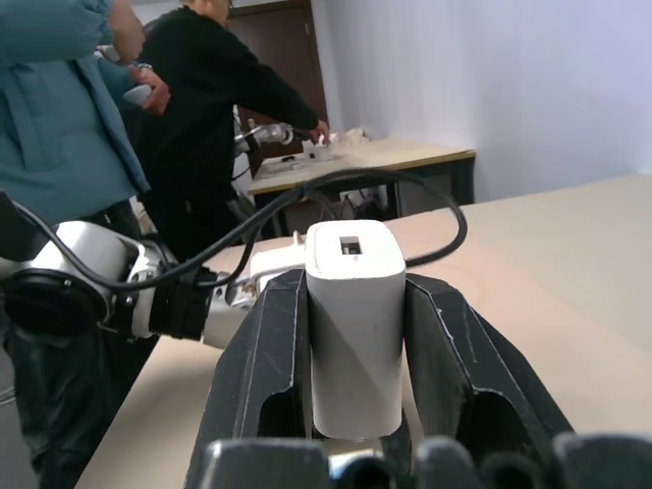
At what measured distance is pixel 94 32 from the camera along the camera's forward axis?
66.2 centimetres

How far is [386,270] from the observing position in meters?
0.088

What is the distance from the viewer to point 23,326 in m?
0.273

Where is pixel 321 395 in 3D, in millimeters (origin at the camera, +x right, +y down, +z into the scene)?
(0, 36, 96)

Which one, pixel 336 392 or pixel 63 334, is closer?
pixel 336 392

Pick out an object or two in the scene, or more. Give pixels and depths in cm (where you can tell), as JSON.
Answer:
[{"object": "small white boxy charger", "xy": [354, 325], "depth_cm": 8.9}, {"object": "desk", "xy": [356, 163]}]

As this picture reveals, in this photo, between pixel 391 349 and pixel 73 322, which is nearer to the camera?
pixel 391 349

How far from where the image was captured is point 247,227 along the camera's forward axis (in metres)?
0.238

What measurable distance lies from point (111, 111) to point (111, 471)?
0.773 m

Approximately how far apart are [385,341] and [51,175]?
82.0 cm

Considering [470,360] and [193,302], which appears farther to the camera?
[193,302]

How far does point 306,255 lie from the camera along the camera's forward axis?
0.095 m

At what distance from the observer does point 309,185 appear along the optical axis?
262mm

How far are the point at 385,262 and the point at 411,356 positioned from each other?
21 mm

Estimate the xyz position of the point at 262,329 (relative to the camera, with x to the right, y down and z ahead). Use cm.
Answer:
(-1.0, 1.5, 7.0)

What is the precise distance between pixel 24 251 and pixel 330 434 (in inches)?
10.37

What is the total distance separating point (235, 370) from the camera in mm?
63

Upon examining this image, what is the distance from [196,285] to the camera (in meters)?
0.297
